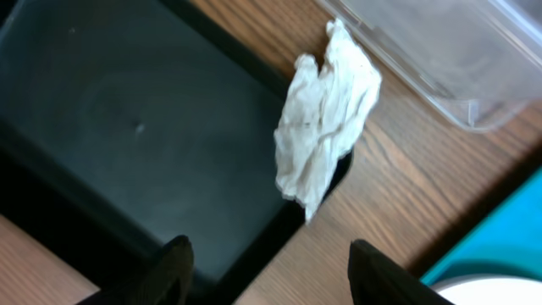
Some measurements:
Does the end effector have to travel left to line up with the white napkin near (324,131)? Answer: no
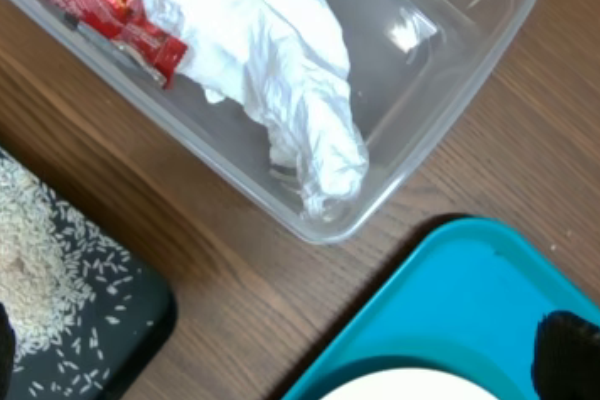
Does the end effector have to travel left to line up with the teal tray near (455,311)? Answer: no
